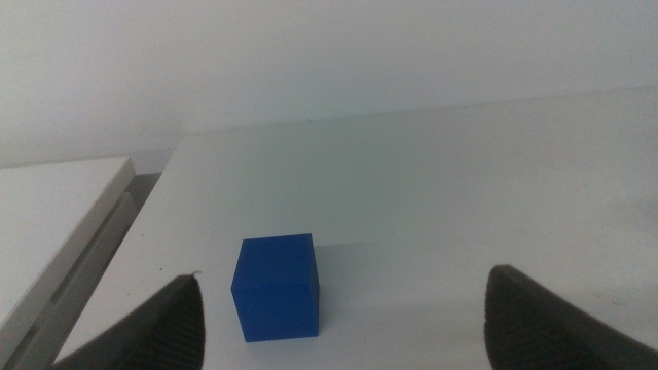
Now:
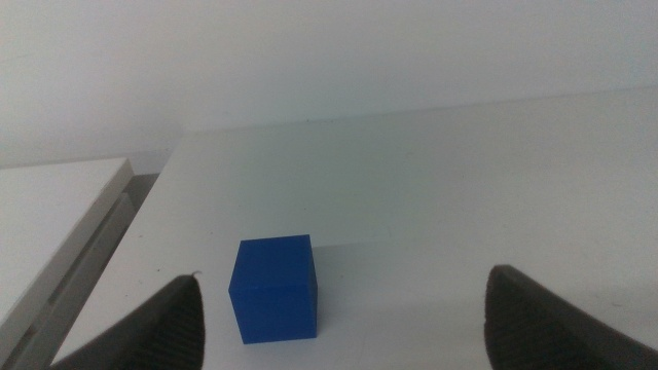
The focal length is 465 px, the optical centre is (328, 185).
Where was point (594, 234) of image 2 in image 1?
[595, 234]
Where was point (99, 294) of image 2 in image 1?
[101, 293]
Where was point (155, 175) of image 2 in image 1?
[157, 174]
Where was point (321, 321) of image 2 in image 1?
[323, 319]
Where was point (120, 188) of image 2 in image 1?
[122, 188]
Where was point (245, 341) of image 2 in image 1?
[247, 340]
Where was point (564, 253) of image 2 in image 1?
[565, 252]
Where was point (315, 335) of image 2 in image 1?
[316, 334]
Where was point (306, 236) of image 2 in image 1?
[308, 235]
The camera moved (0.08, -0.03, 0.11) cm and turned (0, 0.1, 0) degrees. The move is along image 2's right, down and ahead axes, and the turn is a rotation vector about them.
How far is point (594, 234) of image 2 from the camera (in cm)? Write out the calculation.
In image 1: (595, 234)
Lens distortion: small
Corrected for the turn = (595, 234) rotated by (0, -0.1, 0) degrees = (594, 234)
Shift in x = 594 - 594 = 0 px, too small to triangulate
Depth: about 37.4 cm
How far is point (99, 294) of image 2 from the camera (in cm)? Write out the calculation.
In image 1: (101, 293)
Lens distortion: small
Corrected for the turn = (101, 293) rotated by (0, -0.1, 0) degrees = (100, 293)
Shift in x = 100 - 99 = 1 px, too small to triangulate
Depth: about 37.8 cm
